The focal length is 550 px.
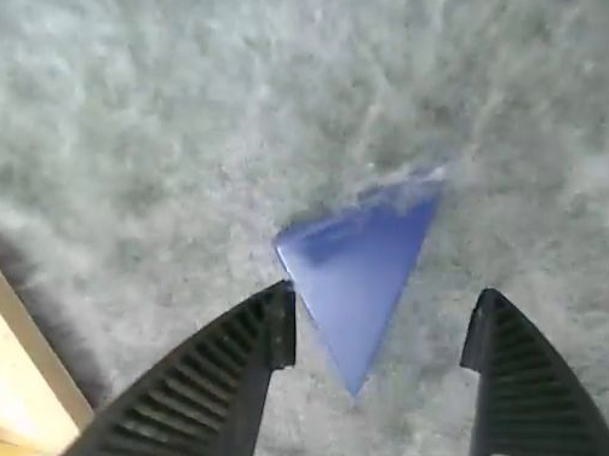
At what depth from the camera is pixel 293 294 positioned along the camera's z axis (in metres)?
0.122

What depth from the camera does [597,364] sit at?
0.481 feet

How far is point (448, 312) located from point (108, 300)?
9.1cm

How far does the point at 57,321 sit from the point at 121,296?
0.066 ft

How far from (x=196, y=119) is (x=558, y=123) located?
3.43 inches

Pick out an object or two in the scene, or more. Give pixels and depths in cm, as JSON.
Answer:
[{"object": "dark blue triangle", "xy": [362, 269], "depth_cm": 13.8}]

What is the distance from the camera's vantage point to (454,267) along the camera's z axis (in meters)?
0.142

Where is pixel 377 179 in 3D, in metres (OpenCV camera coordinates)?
(0.018, -0.012, 0.137)

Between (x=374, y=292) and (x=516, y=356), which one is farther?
(x=374, y=292)

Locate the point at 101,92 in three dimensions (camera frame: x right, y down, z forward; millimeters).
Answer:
(-49, -33, 135)

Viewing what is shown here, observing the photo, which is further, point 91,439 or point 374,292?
point 374,292

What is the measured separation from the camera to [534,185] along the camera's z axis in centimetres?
13.4

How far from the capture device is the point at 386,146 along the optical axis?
134 millimetres

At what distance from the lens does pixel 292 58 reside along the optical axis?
129 mm

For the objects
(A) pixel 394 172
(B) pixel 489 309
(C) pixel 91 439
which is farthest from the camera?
(A) pixel 394 172

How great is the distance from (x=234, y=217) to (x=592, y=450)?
93 mm

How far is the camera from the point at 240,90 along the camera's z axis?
0.434 feet

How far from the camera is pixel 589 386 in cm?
14.9
